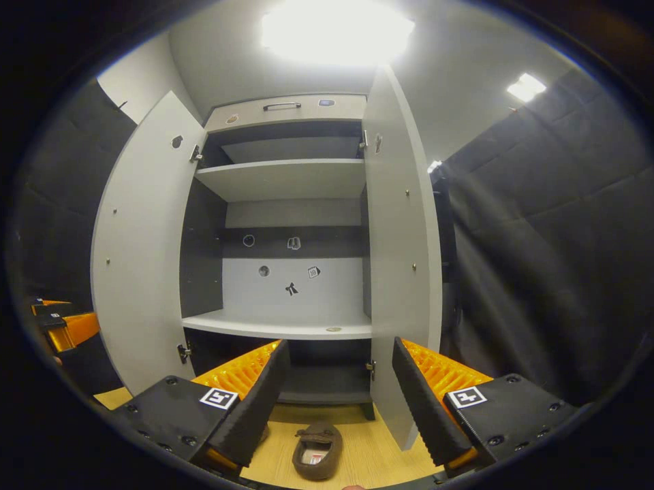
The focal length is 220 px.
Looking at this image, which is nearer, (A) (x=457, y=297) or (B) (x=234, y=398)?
(B) (x=234, y=398)

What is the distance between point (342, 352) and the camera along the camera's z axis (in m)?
0.612

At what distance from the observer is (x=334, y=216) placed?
0.747 m

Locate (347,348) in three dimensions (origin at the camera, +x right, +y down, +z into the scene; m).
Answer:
(0.059, 0.370, 0.619)

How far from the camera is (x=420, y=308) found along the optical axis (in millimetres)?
203

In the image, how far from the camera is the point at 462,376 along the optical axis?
0.248ft

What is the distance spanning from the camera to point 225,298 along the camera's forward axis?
27.39 inches

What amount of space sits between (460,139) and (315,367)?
5.316 feet

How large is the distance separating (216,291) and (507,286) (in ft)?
3.976

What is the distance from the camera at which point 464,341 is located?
971mm

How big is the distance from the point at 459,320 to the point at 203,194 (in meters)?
1.440

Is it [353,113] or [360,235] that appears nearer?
[353,113]

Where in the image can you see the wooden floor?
(374, 449)

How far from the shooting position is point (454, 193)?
3.865ft

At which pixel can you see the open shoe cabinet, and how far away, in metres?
(285, 327), 0.502 metres

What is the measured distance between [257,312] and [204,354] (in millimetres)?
255

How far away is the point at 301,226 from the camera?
74.3 cm

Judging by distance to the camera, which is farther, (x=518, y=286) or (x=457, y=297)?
(x=457, y=297)

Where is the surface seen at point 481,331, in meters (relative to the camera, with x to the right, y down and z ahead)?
(0.816, 0.519, 0.860)
